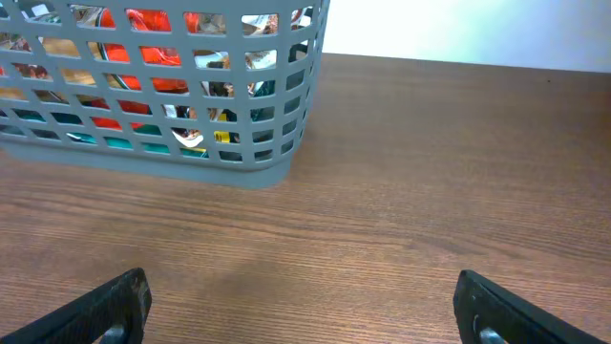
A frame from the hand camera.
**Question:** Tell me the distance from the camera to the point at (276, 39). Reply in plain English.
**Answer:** Around 19.6 centimeters.

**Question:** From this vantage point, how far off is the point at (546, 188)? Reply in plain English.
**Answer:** I'd estimate 33.4 centimeters.

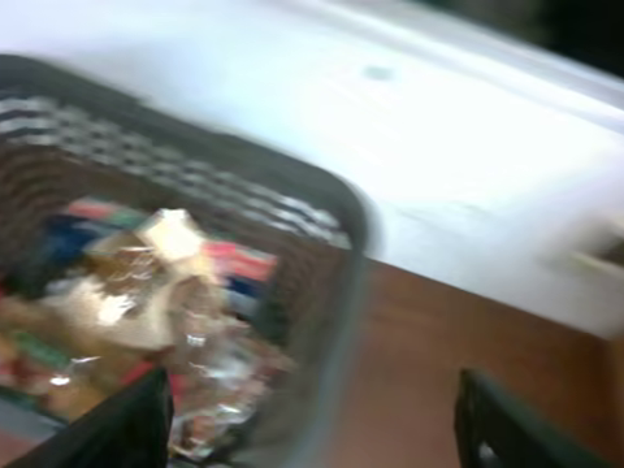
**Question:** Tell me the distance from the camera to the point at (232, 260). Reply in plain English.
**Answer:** Around 50.7 centimeters.

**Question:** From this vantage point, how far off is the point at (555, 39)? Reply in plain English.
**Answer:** I'd estimate 45.5 centimeters.

